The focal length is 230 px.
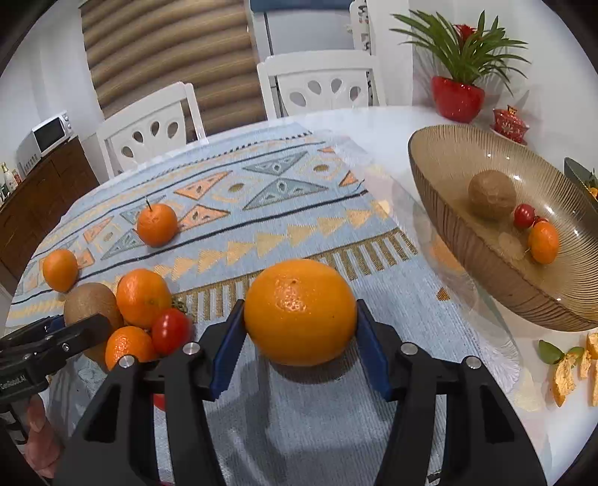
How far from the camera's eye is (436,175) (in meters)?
0.20

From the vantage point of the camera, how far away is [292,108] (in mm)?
564

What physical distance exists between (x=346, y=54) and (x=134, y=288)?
737mm

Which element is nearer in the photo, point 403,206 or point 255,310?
point 255,310

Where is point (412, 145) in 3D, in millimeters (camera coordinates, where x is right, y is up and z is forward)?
(98, 88, 169)

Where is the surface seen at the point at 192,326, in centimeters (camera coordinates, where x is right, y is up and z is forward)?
(-7.4, -5.5, 14.2)

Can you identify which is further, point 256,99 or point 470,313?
point 256,99

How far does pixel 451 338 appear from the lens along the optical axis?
0.365 feet

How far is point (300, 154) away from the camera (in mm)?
285

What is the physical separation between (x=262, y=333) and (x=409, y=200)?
19.3 cm

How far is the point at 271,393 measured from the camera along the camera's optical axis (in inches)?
4.34

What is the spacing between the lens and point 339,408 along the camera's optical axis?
99 mm

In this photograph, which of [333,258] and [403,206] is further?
[403,206]

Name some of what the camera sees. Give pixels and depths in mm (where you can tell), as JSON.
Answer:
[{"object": "amber glass bowl", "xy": [541, 306]}, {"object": "large orange", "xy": [301, 299], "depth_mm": 97}, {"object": "red plant pot", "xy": [458, 97], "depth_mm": 378}]

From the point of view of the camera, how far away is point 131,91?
1076 mm

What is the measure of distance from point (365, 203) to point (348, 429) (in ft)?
0.60

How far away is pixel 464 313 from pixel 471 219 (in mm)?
124

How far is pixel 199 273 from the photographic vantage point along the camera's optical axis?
0.18 metres
